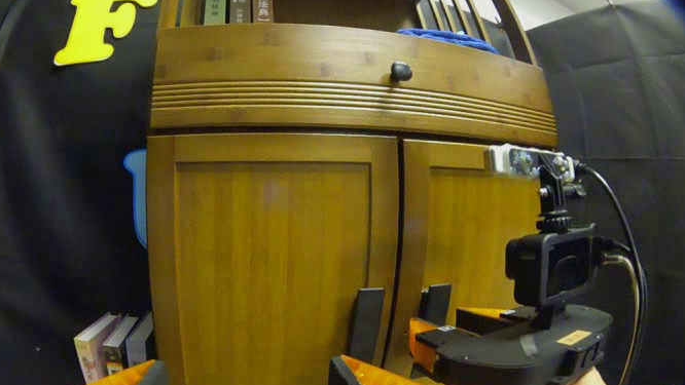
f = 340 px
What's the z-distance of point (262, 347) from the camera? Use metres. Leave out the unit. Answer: 0.348
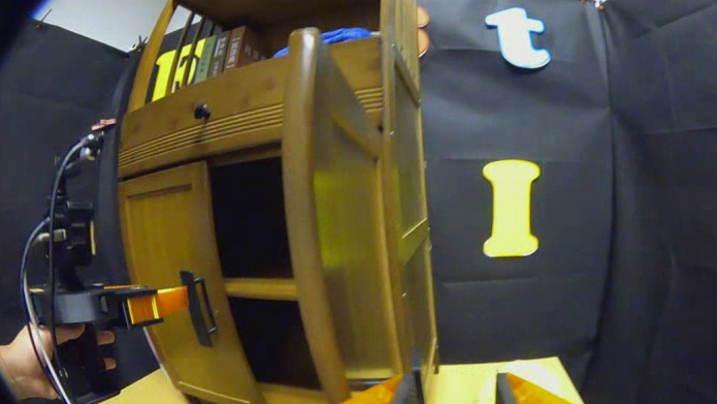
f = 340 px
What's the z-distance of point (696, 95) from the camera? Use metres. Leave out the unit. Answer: 0.426
